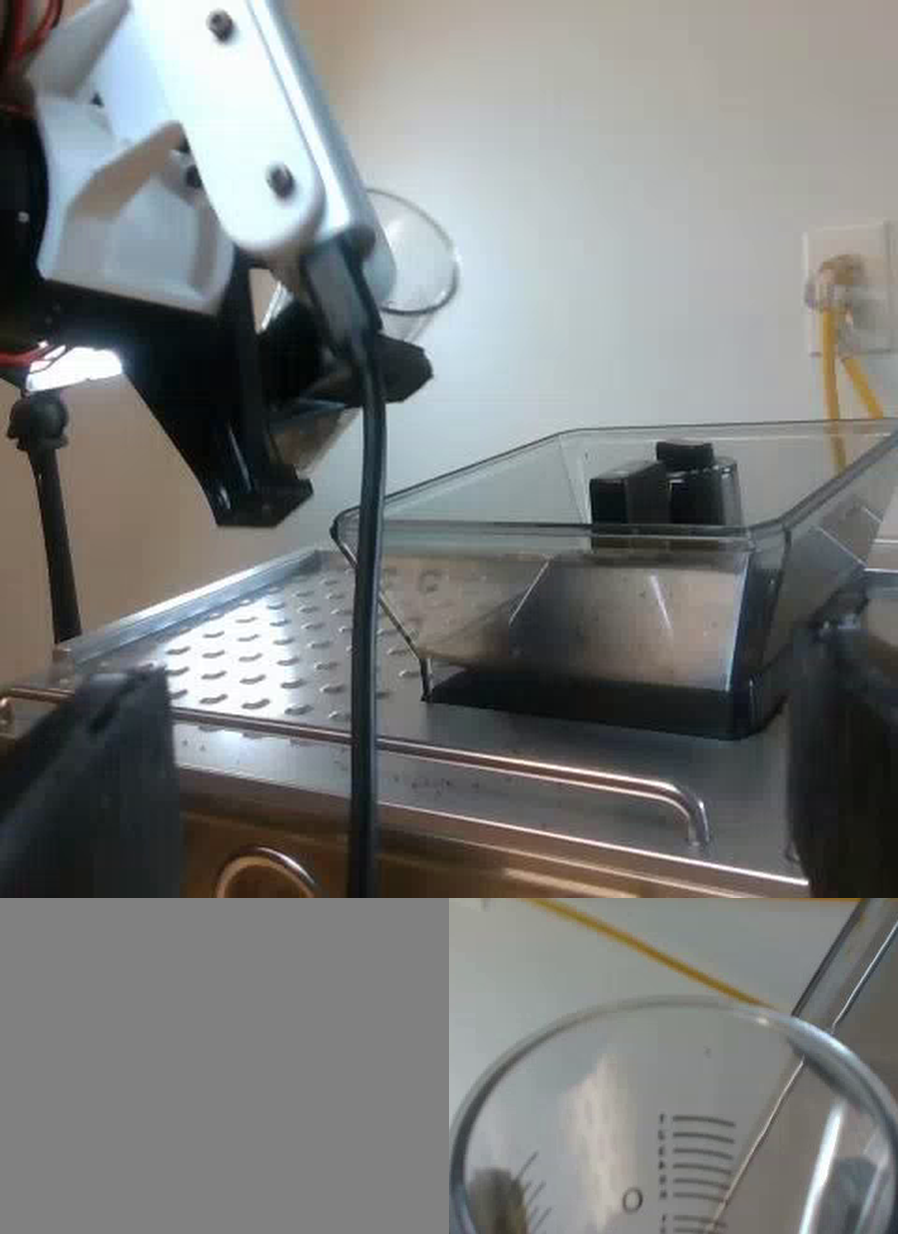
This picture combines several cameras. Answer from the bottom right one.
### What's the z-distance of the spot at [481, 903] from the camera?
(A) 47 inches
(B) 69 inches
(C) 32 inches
(C) 32 inches

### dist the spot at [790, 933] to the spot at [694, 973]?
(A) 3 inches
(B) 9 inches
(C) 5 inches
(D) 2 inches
(C) 5 inches

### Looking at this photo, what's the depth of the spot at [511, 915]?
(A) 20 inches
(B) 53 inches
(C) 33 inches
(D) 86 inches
(C) 33 inches

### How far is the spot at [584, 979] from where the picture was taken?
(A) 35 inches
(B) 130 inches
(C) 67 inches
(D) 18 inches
(A) 35 inches

